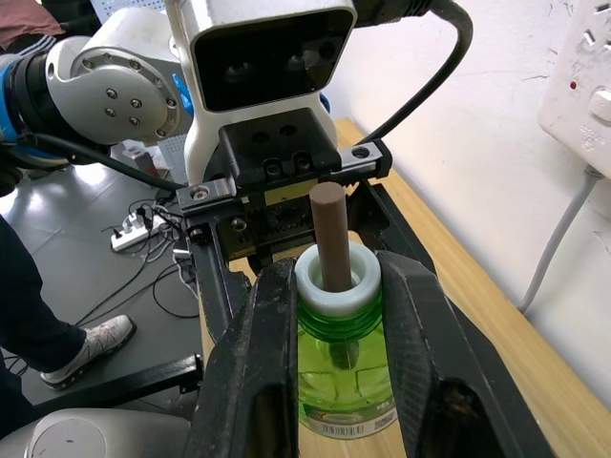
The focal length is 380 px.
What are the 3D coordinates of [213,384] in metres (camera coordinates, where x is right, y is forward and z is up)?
(-0.015, 0.061, -0.026)

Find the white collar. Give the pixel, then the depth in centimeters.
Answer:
(336,303), 8.4 centimeters

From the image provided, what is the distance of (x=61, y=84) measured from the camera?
190 millimetres

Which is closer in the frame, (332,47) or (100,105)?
(332,47)

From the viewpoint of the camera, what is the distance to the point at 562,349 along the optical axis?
12.01 inches

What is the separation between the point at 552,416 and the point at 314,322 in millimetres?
275

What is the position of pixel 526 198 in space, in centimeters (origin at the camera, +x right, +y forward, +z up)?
(17.6, 29.8, 2.3)

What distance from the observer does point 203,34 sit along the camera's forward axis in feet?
0.303

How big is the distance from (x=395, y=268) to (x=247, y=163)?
6.6cm

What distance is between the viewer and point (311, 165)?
0.428 feet

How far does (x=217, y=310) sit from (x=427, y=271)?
0.204 ft

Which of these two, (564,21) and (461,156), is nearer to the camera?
(564,21)

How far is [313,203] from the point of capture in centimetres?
7.8

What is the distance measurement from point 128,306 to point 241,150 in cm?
126.1

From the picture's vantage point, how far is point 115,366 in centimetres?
107.6

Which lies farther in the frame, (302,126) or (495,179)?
(495,179)

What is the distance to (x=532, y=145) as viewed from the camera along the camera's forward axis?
275 millimetres

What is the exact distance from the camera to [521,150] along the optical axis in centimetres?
28.8
